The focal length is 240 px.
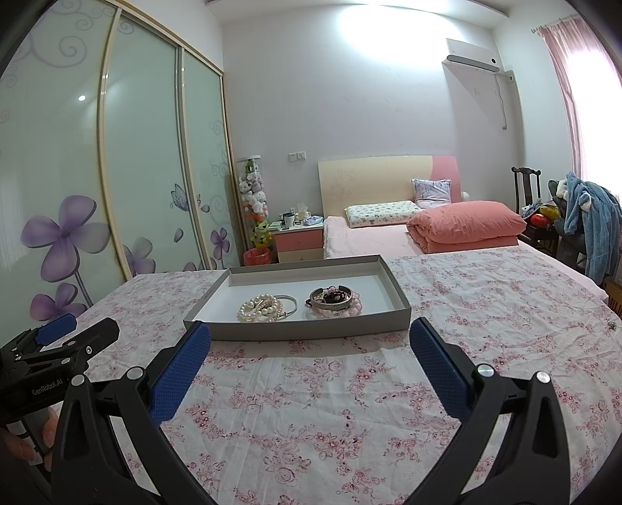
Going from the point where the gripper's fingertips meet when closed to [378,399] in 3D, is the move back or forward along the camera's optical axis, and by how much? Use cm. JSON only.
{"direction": "forward", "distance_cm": 6.9}

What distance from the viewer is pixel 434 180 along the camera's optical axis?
2.13 meters

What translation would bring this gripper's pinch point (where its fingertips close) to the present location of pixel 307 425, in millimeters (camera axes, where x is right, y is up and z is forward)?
(-4, -125, 51)

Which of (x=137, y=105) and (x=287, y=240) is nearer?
(x=137, y=105)

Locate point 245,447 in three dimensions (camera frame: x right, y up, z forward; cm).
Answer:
(-5.8, -17.6, 15.7)

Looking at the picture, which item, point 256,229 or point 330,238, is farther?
point 256,229

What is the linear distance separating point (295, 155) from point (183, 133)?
114.7 cm

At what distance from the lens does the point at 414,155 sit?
2.14 metres

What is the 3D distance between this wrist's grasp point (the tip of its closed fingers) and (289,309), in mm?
262

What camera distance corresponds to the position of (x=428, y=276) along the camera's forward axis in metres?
0.42

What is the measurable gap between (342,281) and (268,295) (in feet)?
0.47

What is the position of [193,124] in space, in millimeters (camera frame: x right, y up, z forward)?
(-933, 1021, 1548)

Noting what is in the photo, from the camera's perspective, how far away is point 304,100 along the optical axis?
6.757 feet

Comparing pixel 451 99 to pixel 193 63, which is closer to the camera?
pixel 193 63

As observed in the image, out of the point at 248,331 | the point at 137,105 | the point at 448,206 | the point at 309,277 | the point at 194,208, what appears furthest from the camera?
the point at 194,208

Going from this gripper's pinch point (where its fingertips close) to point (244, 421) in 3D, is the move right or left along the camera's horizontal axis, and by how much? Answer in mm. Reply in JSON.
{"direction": "left", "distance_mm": 66}

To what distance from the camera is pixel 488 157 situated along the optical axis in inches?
80.10

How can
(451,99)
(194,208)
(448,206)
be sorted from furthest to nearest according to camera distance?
(451,99), (194,208), (448,206)

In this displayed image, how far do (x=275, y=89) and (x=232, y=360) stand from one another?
8.326 ft

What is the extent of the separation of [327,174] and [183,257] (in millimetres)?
1500

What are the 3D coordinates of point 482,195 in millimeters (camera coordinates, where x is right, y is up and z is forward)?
(1966, 650, 2181)

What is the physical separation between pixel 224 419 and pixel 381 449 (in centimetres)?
15.3

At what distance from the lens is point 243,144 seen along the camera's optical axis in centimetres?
223.8

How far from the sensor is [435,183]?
2.06m

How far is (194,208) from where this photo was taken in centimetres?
159.8

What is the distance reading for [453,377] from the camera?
63 mm

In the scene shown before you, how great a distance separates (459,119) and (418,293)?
103.59 inches
